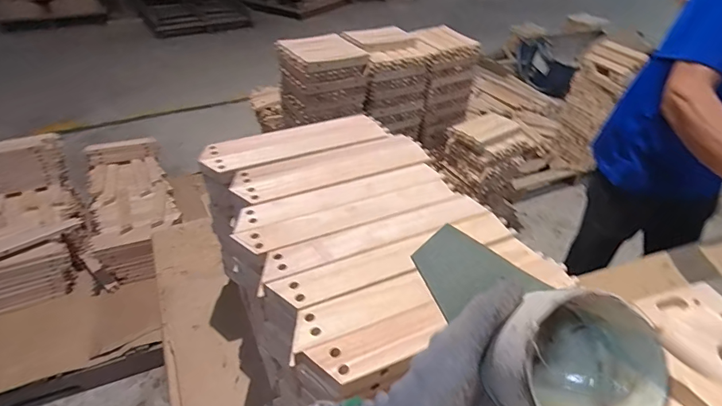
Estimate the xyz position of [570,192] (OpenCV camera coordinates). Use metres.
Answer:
(1.125, -0.054, 2.319)

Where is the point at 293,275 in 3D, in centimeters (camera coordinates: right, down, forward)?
(-7.1, 7.7, 45.6)

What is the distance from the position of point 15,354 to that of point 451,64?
6.447 feet

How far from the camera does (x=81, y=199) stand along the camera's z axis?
1867 millimetres

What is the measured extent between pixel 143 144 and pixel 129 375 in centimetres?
99.3

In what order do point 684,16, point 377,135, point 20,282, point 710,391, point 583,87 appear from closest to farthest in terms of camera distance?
point 710,391 < point 377,135 < point 684,16 < point 20,282 < point 583,87

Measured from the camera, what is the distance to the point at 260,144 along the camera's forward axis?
2.167 ft

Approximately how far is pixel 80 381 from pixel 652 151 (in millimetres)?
1804

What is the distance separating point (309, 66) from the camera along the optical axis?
1.477 meters

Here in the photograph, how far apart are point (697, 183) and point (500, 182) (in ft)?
2.547

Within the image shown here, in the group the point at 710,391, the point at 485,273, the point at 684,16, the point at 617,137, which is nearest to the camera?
the point at 485,273

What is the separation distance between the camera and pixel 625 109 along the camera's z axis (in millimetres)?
1095

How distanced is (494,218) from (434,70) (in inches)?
51.59

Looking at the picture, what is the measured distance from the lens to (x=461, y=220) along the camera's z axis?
53.4cm

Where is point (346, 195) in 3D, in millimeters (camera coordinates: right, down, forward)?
(-19, -9, 570)

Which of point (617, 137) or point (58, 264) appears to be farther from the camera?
point (58, 264)

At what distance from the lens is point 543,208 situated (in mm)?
2274

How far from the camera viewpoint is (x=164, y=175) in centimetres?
202.1

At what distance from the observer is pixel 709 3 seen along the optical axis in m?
0.735

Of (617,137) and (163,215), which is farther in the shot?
(163,215)

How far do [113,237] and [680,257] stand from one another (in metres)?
1.723

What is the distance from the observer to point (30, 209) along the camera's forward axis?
1.717 meters

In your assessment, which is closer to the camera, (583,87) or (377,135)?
(377,135)
